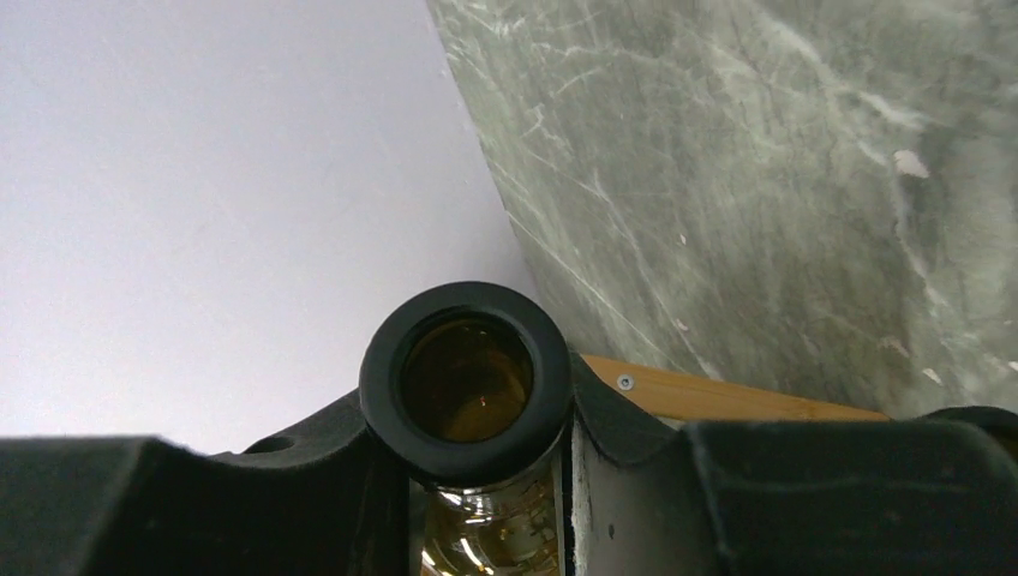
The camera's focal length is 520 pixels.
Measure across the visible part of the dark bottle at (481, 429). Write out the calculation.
Actual size: about 3.2 cm
Opposite edges: (372, 429), (563, 429)
Size in the image = 563 - 372 = 191 px
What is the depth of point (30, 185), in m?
0.371
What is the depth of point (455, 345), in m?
0.107
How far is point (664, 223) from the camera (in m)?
0.297
